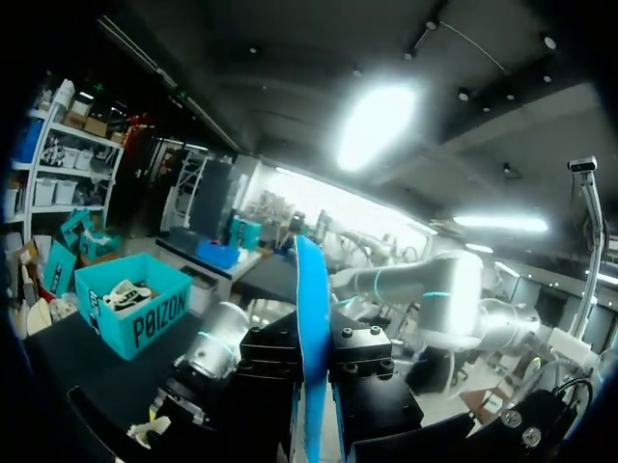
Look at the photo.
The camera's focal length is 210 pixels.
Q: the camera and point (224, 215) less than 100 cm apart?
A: no
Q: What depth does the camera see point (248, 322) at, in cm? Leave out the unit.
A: 47.1
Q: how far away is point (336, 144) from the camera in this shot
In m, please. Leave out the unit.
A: 4.133
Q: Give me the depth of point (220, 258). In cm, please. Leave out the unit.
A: 143.5
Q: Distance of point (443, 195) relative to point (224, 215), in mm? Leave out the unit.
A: 4804
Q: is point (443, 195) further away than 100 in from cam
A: yes
